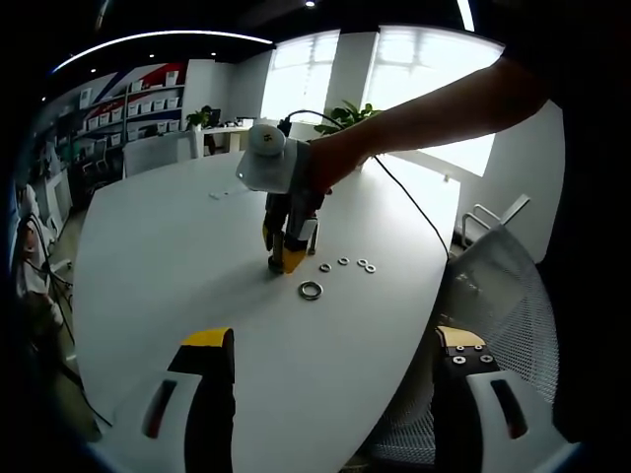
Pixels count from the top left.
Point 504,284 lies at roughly 27 centimetres from the camera.
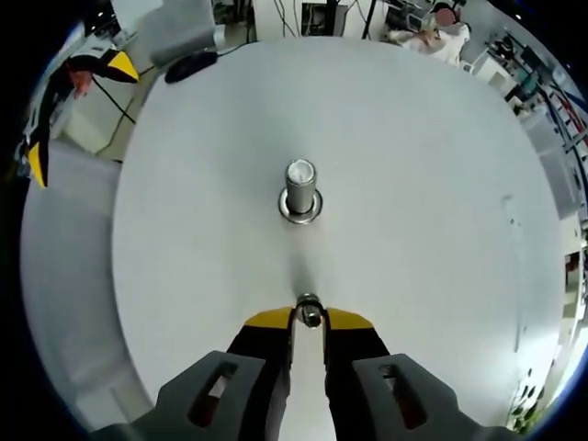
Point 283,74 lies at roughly 23 centimetres from the camera.
